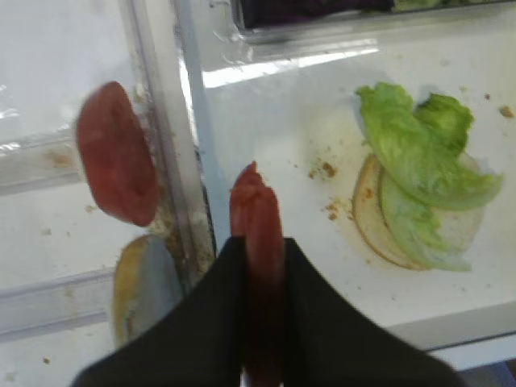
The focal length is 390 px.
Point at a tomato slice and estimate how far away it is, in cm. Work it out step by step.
Location: (114, 149)
Opposite edges: (95, 92), (137, 225)
Size in the image = sqrt((137 - 95)**2 + (225 - 92)**2) = 139 px
Real size ~ 7.4 cm
Depth = focal length * real size / size in the image = 390 * 7.4 / 139 = 20.8 cm
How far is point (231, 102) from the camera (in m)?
0.266
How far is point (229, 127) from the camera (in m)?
0.268
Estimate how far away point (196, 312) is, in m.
0.076
